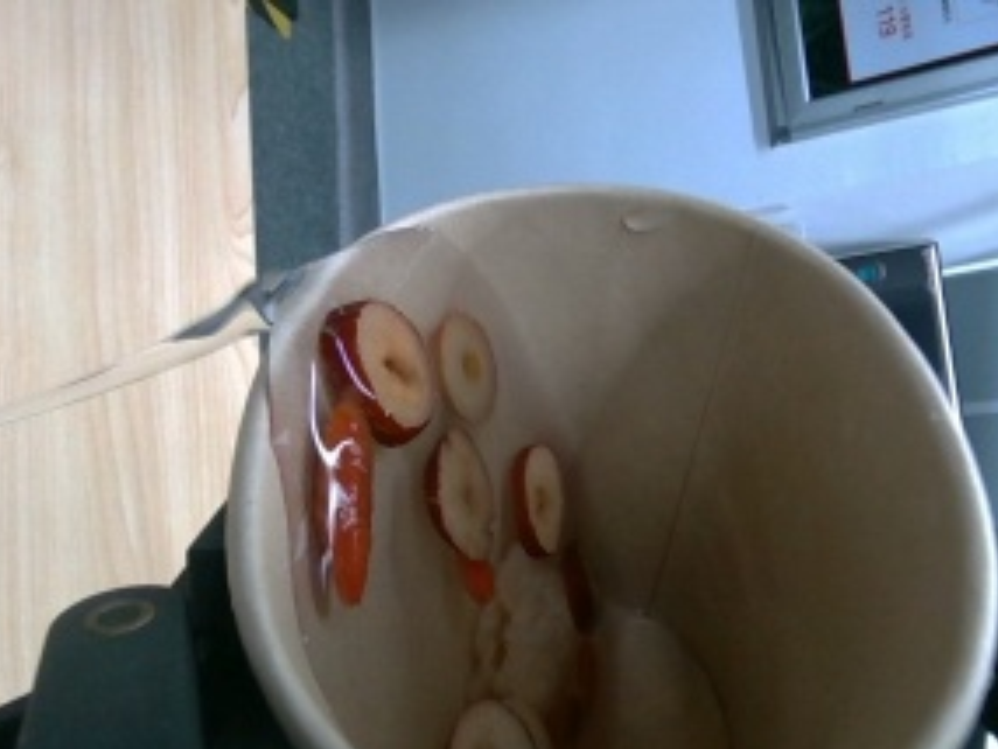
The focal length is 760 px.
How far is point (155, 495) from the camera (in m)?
0.416
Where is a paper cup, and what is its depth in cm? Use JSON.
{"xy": [817, 526], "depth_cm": 9.5}
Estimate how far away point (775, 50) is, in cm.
130.0
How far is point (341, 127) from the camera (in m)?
1.681
